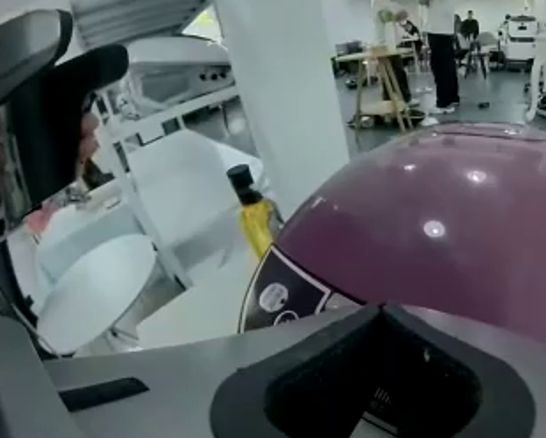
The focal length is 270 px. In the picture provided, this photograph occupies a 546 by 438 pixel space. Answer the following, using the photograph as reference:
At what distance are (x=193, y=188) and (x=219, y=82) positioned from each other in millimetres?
576

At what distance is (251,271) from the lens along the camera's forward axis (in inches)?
20.68

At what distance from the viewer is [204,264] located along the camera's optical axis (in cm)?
113.7

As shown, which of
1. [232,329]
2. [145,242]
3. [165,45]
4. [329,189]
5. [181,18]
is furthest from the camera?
[181,18]

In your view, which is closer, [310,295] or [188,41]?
[310,295]

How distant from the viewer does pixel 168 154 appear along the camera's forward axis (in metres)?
2.07

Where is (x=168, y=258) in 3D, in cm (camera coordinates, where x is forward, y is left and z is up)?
(95.4, 35.2, -13.5)

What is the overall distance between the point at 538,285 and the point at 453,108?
290.9cm

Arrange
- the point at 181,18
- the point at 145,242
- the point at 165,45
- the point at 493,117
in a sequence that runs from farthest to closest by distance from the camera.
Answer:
1. the point at 493,117
2. the point at 181,18
3. the point at 145,242
4. the point at 165,45

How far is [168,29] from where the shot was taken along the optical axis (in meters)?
1.41

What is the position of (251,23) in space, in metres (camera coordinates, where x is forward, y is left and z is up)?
(0.647, 0.097, 0.520)

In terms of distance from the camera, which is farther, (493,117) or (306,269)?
(493,117)

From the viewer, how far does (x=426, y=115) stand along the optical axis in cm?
217.5

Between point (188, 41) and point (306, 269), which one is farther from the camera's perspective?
point (188, 41)

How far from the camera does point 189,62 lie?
2.752 ft

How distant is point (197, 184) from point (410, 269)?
53.73 inches

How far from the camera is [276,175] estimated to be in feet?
3.09

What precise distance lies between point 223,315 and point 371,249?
0.38 m

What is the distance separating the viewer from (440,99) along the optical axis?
7.075 ft

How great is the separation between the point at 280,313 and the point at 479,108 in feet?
9.72

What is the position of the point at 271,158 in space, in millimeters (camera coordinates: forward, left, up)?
(901, 12, 200)

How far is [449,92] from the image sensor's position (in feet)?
6.71
